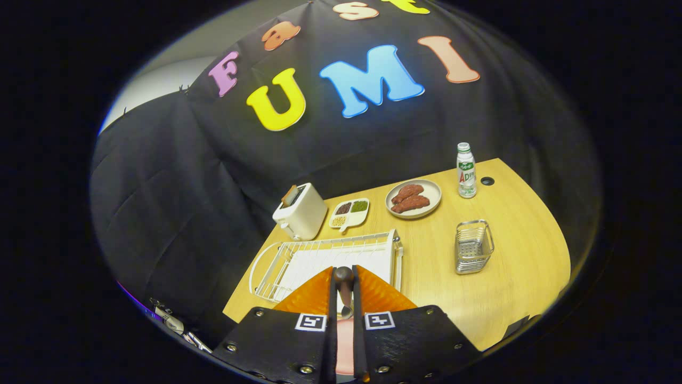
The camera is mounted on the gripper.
camera-to-point (239,86) distance	578 mm
Distance (point (311,172), point (239,86))	688 mm
point (294,141) depth (from camera)	743 mm
spatial distance point (256,177) to point (264,192)	114 mm
